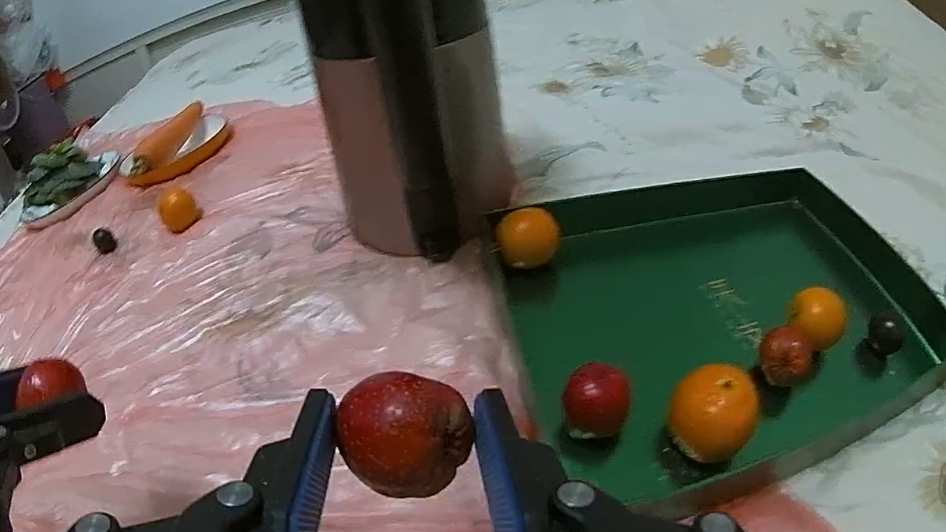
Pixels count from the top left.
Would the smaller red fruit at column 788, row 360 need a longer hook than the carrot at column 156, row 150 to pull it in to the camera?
no
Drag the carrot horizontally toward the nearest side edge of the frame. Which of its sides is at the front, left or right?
left
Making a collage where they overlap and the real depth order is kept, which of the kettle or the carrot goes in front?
the kettle
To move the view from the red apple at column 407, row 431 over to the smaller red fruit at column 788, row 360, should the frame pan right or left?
right
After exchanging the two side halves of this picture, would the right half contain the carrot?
yes
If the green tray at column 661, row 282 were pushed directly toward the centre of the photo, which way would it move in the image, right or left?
left
